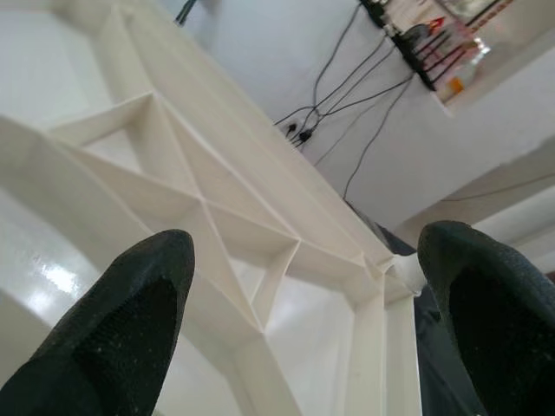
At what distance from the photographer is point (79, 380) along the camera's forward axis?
0.06 meters

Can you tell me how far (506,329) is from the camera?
0.06 meters

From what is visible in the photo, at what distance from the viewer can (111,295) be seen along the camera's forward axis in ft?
0.21

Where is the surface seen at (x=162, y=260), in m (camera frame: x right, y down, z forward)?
(-0.026, 0.013, 0.078)

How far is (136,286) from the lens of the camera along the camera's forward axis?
6.7 centimetres

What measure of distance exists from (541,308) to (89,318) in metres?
0.08

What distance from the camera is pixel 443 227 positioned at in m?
0.09

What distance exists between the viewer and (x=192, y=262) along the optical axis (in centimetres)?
10.0

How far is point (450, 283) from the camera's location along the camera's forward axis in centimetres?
8.4

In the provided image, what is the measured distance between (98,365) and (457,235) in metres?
0.08

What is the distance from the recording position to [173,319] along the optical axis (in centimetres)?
8.5

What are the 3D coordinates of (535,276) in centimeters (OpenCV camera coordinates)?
(4.8, 1.4, 6.6)

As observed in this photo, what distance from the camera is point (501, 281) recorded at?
0.07 m

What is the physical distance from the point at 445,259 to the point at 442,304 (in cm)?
1.2

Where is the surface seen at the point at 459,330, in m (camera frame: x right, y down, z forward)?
(0.041, 0.029, 0.080)

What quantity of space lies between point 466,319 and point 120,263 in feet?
0.25
